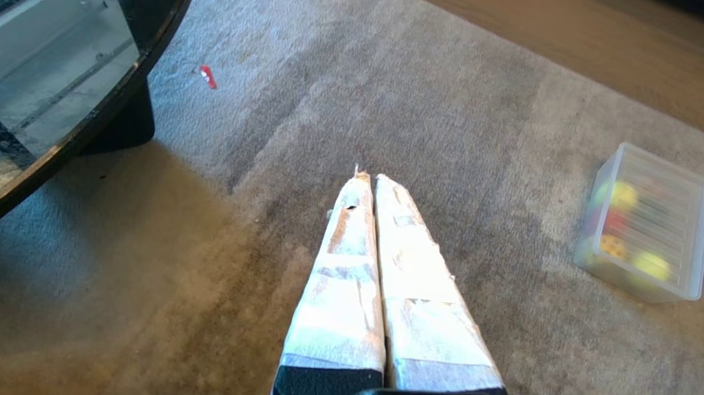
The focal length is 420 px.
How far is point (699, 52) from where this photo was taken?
117.0cm

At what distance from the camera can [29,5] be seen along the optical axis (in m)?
0.348

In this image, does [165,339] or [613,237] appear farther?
[613,237]

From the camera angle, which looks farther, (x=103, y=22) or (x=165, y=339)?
(x=165, y=339)

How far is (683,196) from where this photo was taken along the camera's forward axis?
0.845 m

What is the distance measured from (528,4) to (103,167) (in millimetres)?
1116

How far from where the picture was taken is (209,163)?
784 mm

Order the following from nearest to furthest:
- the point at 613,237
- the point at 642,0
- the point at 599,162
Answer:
the point at 613,237 < the point at 599,162 < the point at 642,0

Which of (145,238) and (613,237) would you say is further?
(613,237)

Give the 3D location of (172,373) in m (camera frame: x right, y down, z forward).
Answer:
(-0.271, 0.265, 0.609)

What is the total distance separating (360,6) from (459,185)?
0.533 metres

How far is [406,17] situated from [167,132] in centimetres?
64.0

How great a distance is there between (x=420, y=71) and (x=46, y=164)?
83.2cm

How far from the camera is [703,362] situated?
748mm

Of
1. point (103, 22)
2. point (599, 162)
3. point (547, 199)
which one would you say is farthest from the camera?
point (599, 162)

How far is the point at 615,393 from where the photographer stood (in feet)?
2.287

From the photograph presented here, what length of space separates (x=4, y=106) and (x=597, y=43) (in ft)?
4.147

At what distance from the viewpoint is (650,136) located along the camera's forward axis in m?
0.988

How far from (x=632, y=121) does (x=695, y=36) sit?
43.8 cm

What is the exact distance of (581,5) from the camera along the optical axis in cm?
119.4

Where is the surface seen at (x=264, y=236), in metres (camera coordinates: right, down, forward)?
(-0.155, 0.068, 0.733)

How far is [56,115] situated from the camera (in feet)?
0.975

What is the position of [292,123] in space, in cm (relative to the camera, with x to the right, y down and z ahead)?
(-12.2, -15.1, 85.6)
